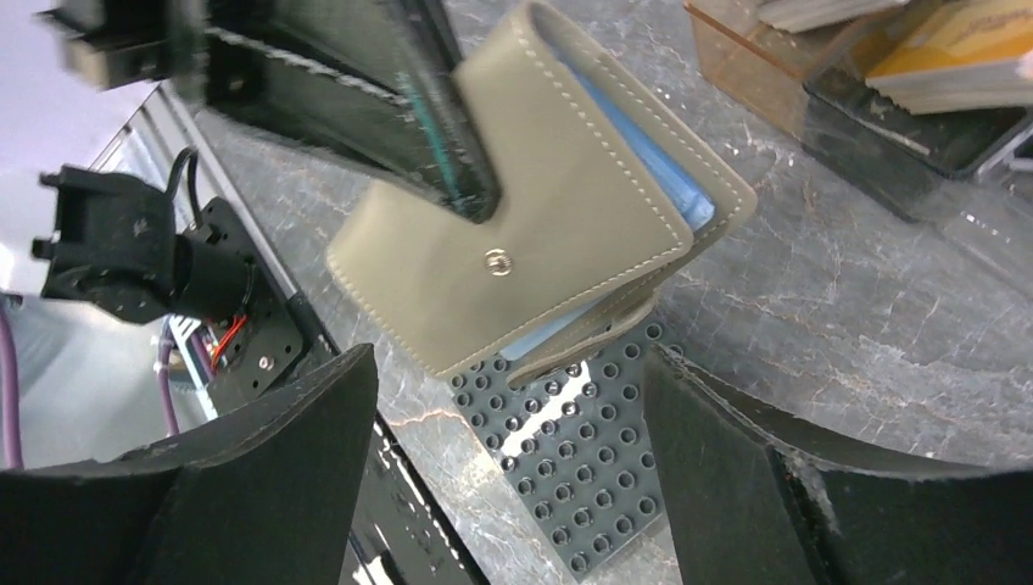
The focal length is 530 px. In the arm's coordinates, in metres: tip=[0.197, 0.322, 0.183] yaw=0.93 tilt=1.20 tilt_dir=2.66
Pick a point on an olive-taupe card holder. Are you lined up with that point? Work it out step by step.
Olive-taupe card holder: pixel (461, 285)
Where the gripper would land, going straight down: (549, 369)
Error right in the picture ≈ -0.018 m
Error up in the picture ≈ 0.023 m
Picture right, in the arm's axes = (cos(yaw), sin(yaw)) = (cos(0.93), sin(0.93)) = (0.598, 0.802)
Picture up, in the arm's axes = (-sin(yaw), cos(yaw)) = (-0.802, 0.598)
Move = error right * picture right + error up * picture up = -0.018 * (0.598, 0.802) + 0.023 * (-0.802, 0.598) = (-0.029, -0.001) m
New position = tip + move = (0.197, 0.322) + (-0.029, -0.001) = (0.168, 0.321) m
Distance to move = sqrt((-0.029)^2 + (-0.001)^2) = 0.029 m
Lined up (within 0.02 m)? 0.029 >= 0.02, so no
